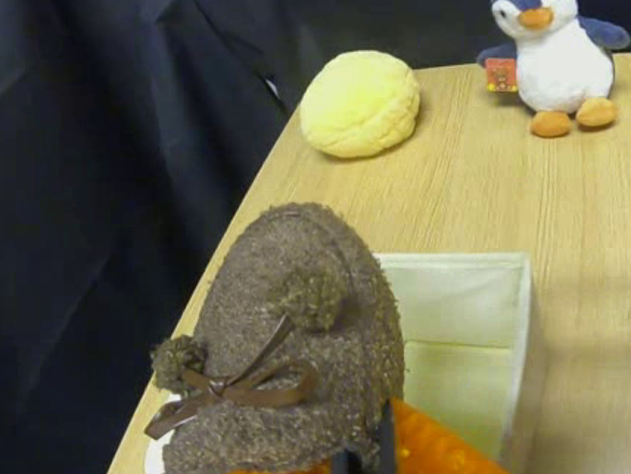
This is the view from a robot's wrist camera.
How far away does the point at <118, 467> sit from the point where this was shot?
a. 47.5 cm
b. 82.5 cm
a. 47.5 cm
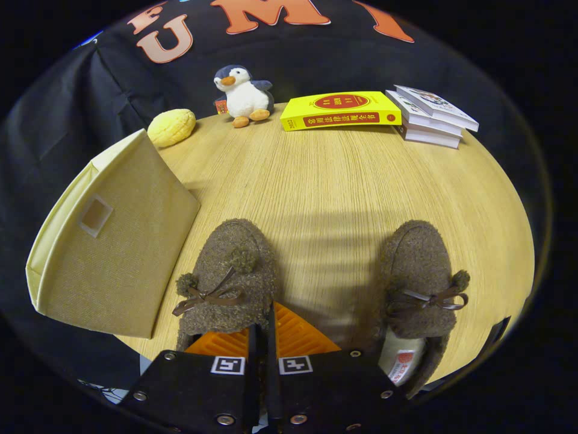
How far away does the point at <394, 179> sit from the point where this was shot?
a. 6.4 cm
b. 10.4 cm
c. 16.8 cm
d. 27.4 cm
d. 27.4 cm
